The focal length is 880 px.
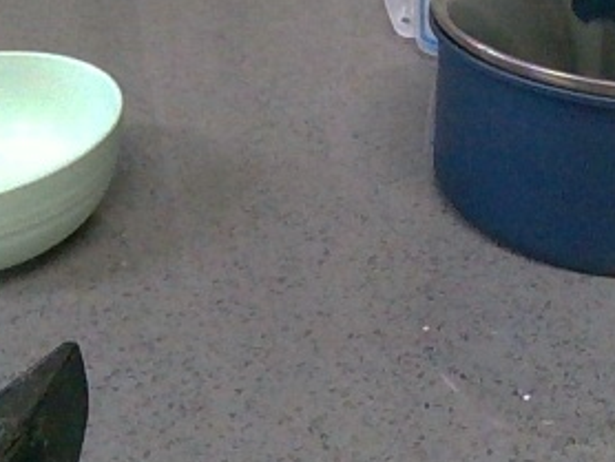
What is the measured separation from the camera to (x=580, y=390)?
0.307 metres

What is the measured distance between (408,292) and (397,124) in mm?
145

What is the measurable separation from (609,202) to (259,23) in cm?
33.4

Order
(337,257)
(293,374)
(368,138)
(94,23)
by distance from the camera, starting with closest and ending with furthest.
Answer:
(293,374) < (337,257) < (368,138) < (94,23)

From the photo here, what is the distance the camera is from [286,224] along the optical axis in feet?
1.303

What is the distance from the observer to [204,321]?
1.131ft

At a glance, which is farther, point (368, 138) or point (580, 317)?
point (368, 138)

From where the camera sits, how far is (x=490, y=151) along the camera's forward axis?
1.168 ft

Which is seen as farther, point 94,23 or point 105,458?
point 94,23

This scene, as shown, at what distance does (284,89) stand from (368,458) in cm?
27.8

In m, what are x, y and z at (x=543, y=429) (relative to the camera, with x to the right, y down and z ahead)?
(0.078, 0.066, 0.292)

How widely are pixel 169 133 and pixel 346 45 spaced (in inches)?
5.93

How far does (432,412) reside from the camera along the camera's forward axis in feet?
0.987

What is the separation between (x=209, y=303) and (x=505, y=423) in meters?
0.125

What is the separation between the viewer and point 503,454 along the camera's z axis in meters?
0.285

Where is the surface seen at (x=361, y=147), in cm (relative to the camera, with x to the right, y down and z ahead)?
(2.8, -4.4, 45.6)

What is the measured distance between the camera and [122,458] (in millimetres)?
291

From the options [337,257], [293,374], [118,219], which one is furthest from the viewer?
[118,219]

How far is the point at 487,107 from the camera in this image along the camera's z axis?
0.344m

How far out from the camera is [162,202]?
16.38 inches

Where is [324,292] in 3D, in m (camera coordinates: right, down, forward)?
(0.007, 0.024, 0.356)

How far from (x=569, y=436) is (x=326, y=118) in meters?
0.245

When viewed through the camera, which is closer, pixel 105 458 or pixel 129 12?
pixel 105 458
